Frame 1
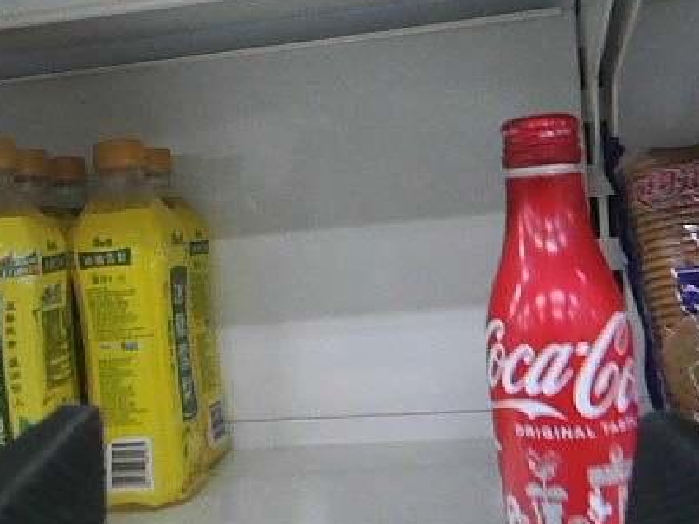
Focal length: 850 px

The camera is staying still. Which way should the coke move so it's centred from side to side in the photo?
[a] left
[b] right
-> a
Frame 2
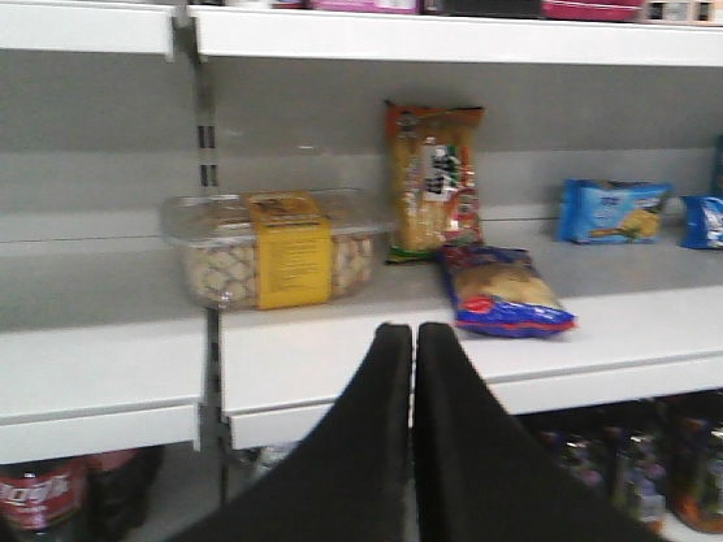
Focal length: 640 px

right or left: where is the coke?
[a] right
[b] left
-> b
